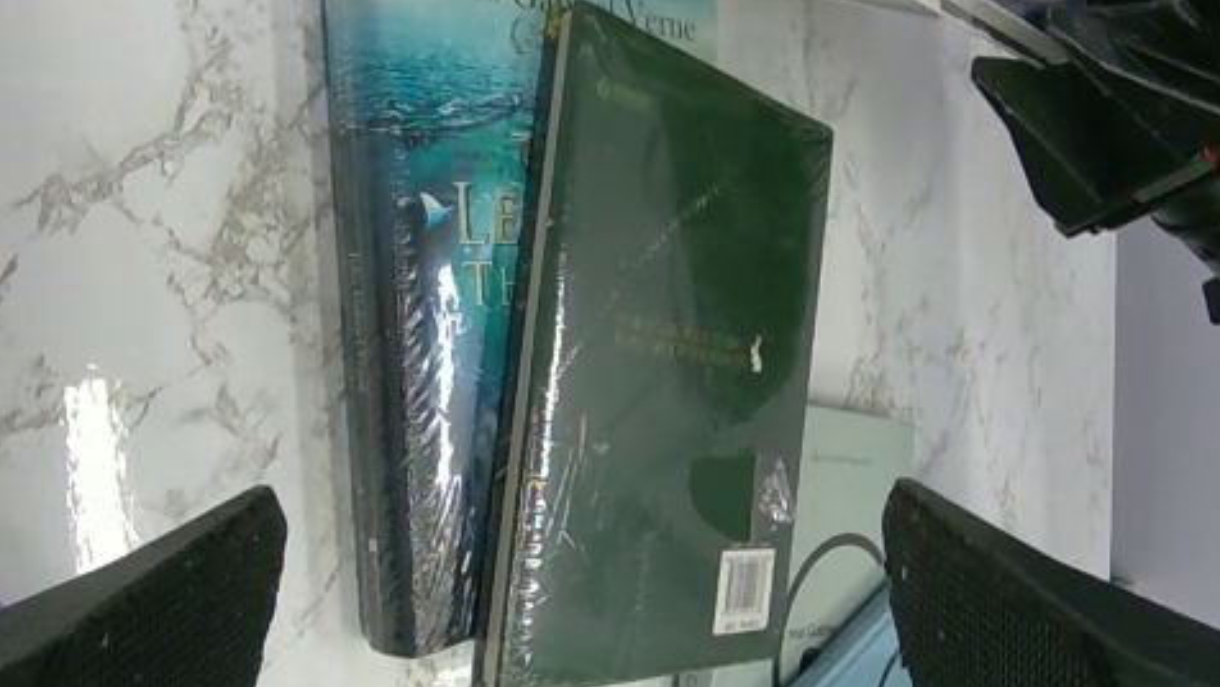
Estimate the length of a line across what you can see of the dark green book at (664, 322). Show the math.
True size ≈ 21.3 cm
Edges: (625, 681), (693, 59)
Size in pixels = sqrt((693 - 625)^2 + (681 - 59)^2) = 626 px
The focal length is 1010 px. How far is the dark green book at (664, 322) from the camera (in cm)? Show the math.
Depth = focal length * true size / size in pixels = 1010 * 21.3 / 626 = 34.4 cm
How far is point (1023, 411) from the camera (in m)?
0.656
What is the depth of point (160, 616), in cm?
10.5
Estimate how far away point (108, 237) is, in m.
0.254
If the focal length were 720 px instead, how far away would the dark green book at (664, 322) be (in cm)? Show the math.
Depth = focal length * true size / size in pixels = 720 * 21.3 / 626 = 24.5 cm
